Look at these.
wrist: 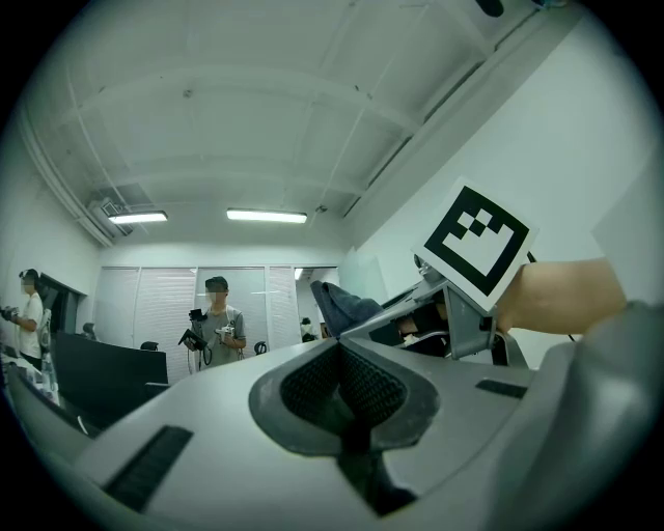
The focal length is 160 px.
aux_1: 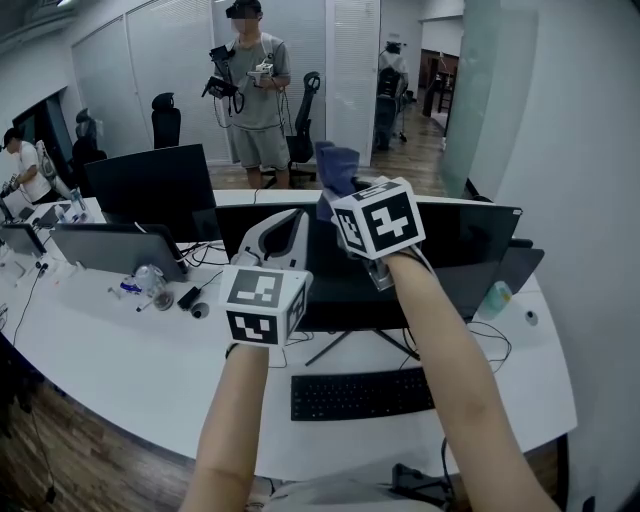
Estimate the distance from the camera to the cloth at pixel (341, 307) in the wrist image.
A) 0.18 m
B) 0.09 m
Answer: A
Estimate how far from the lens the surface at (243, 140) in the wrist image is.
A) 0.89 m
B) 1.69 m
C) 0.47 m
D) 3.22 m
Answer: B
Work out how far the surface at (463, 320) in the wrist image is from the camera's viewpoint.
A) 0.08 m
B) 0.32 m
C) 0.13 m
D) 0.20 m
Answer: A
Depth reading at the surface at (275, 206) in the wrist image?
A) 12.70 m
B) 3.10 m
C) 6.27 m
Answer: B
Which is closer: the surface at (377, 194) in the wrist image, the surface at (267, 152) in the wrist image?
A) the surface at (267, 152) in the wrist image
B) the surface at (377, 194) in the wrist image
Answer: A
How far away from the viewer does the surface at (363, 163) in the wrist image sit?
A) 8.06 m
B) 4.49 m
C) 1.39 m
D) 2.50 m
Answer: D
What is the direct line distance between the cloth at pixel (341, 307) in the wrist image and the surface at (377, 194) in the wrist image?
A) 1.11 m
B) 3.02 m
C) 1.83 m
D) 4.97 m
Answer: B
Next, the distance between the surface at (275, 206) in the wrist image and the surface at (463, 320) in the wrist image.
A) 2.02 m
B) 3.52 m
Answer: B
